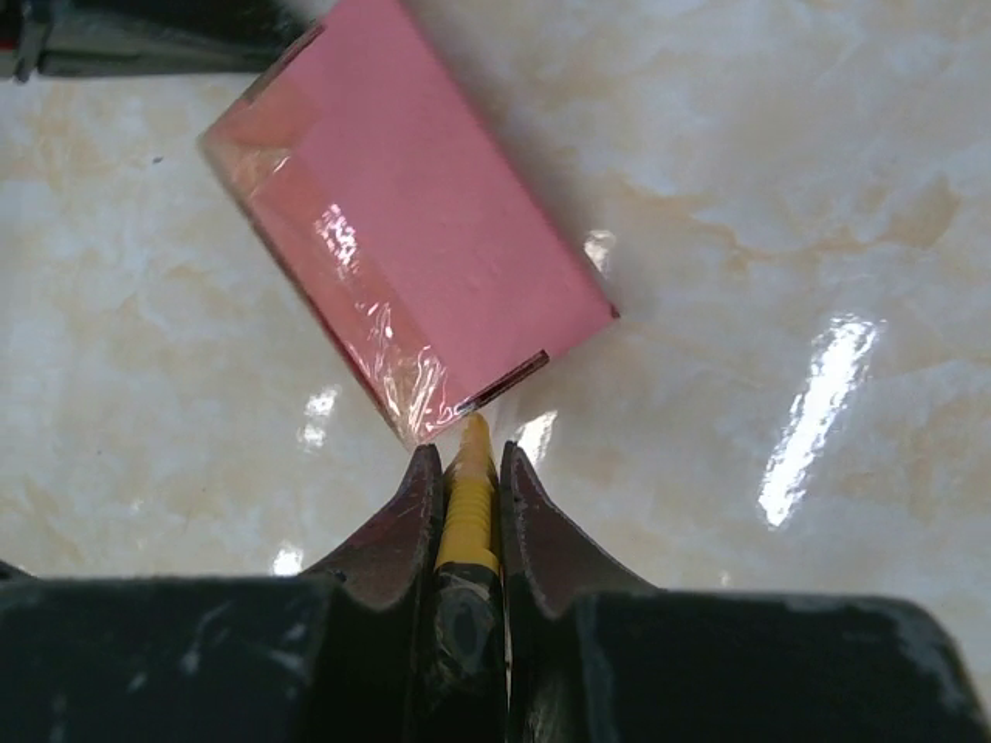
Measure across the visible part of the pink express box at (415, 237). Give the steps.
True size ≈ 12.5 cm
Endpoints: (289, 53), (515, 383)
Size in the image = √((515 − 289)² + (383 − 53)²) = 400 px
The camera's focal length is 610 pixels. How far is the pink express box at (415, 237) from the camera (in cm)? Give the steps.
Depth = focal length × true size / size in the image = 610 × 12.5 / 400 = 19.1 cm
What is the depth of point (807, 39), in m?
0.175
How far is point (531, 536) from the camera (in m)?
0.090
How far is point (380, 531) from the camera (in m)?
0.093
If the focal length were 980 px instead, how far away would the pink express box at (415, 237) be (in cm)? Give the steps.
Depth = focal length × true size / size in the image = 980 × 12.5 / 400 = 30.6 cm
